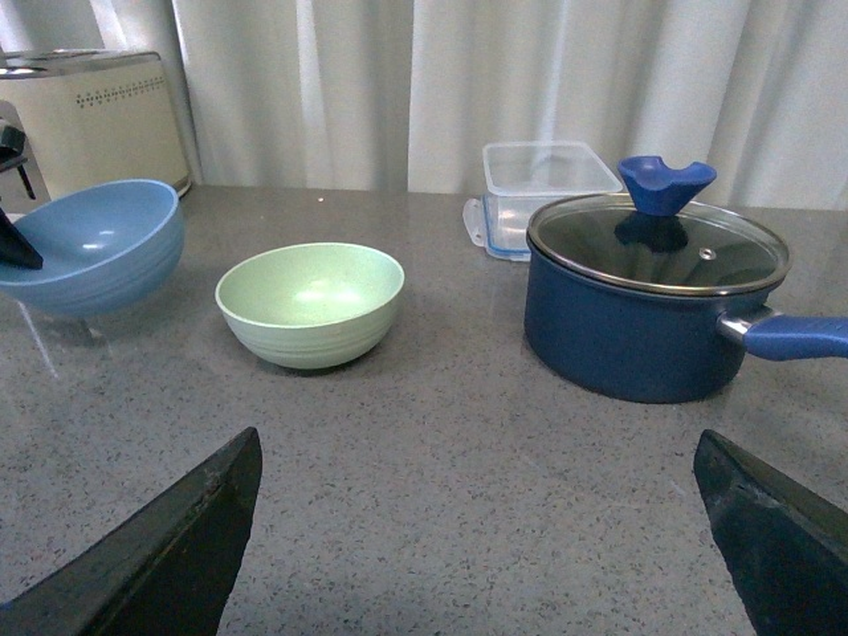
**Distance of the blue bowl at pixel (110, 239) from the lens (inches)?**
around 17.3 in

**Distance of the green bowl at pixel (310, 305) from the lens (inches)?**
around 16.7 in

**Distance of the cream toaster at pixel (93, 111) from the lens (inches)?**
around 21.2 in

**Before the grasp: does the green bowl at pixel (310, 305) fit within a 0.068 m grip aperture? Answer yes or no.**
no

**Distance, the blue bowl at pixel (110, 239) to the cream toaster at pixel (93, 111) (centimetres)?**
around 19.3 cm

